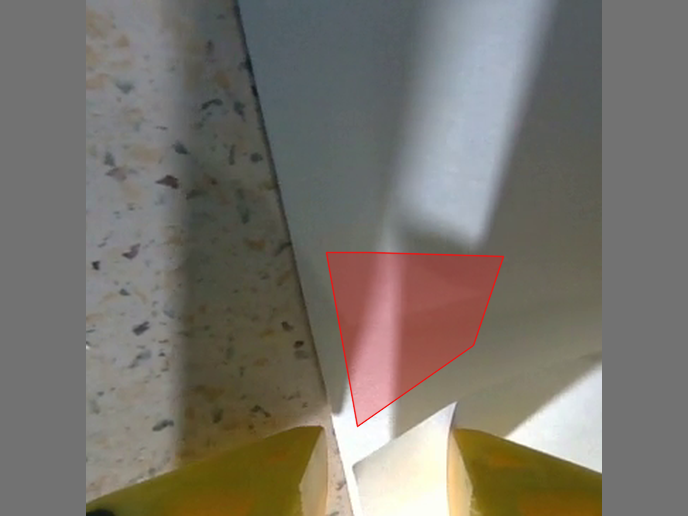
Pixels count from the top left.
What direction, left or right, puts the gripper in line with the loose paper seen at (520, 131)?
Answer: Right.
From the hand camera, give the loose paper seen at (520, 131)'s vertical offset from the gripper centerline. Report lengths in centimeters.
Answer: Up: 4.4 cm.
